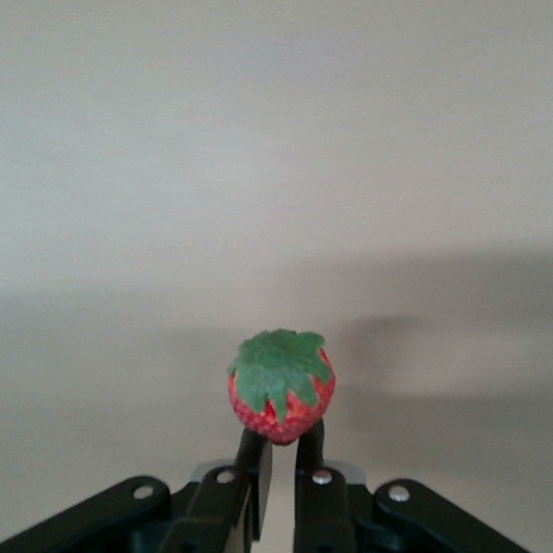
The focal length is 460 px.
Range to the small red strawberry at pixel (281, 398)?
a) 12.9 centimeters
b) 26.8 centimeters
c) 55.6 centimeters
a)
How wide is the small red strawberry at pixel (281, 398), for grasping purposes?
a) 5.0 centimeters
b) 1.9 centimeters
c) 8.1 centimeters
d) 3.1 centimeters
d)
